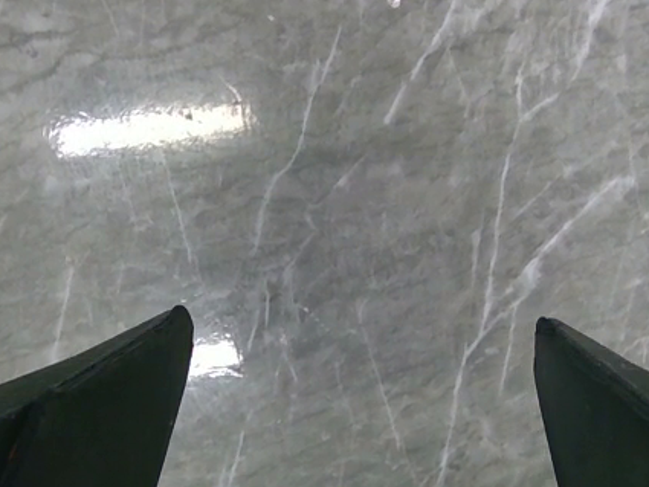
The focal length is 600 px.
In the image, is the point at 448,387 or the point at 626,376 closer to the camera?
the point at 626,376

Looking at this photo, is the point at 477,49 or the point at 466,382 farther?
the point at 466,382

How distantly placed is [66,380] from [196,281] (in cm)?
23.6

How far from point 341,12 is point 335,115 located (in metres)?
0.055

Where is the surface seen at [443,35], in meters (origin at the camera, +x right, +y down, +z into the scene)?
(0.068, -0.118, 0.337)

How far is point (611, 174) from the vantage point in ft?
1.194

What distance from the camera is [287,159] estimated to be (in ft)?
1.095

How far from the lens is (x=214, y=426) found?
348 mm

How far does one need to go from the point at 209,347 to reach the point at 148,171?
0.101 metres

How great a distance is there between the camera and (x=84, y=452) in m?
0.102

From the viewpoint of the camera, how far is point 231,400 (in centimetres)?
34.8

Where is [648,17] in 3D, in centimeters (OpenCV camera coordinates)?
(20.1, -14.1, 35.4)

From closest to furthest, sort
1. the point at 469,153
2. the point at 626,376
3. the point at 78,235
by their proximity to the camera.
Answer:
the point at 626,376, the point at 78,235, the point at 469,153

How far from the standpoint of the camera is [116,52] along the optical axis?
1.032 ft

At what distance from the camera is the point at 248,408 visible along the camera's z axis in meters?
0.350

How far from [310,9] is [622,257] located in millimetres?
247

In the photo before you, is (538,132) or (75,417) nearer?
(75,417)

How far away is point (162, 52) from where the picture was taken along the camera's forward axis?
12.51 inches

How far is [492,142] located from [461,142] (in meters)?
0.020

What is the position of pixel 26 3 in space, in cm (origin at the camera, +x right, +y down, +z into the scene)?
(-14.4, -11.6, 30.6)

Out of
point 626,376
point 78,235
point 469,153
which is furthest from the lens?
point 469,153

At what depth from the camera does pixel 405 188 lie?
0.346 meters

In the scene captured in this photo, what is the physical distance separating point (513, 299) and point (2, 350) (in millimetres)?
290
